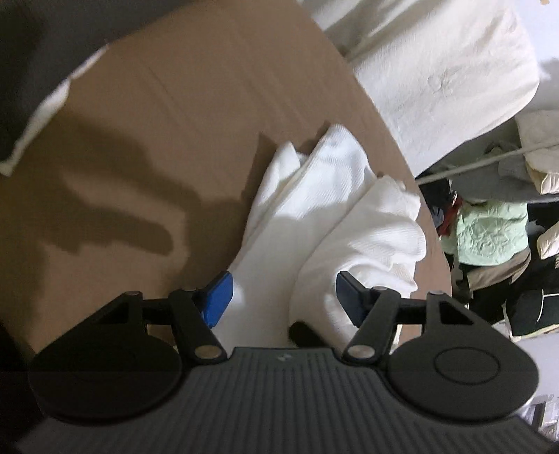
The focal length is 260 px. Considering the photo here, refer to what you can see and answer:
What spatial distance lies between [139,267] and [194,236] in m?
0.052

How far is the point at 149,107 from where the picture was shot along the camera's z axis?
0.590 ft

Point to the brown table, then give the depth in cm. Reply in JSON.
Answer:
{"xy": [174, 122], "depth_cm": 19.7}

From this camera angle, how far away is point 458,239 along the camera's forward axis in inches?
39.61

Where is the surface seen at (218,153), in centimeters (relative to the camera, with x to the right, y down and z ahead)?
(-6.1, -7.0, 22.7)

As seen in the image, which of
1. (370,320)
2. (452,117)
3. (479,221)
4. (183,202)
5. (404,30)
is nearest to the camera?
(370,320)

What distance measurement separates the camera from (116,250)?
0.501 feet

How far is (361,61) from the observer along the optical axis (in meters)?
0.520

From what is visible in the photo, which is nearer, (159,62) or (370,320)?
(370,320)

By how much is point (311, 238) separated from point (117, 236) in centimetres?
17.8

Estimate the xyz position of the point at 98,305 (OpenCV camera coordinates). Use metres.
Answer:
(-0.126, 0.051, 0.136)

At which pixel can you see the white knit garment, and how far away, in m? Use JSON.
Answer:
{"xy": [325, 224], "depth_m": 0.274}

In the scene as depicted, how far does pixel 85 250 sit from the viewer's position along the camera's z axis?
5.34 inches

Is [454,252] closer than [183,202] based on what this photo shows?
No

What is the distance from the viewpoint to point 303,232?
0.253 metres

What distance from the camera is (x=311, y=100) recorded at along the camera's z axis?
34.2 centimetres

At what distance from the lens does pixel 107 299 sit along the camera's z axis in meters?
0.142

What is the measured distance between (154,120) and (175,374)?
0.199 meters

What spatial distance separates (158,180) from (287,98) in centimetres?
21.0
